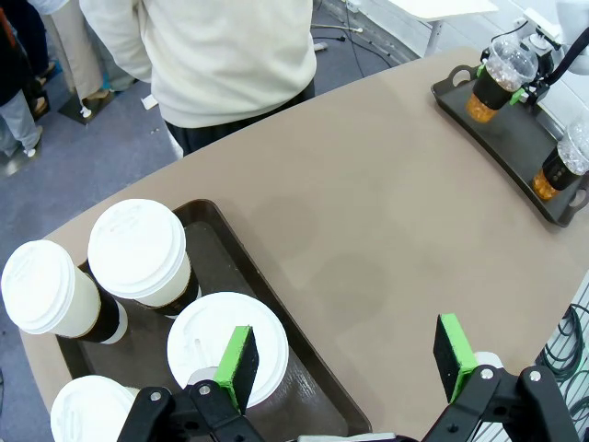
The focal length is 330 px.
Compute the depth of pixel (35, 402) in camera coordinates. Around 1001 mm.
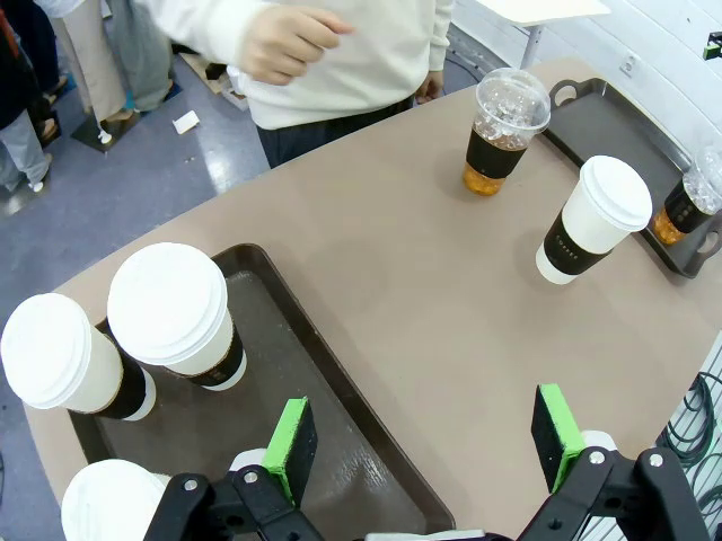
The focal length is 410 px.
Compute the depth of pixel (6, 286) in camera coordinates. Around 1325 mm.
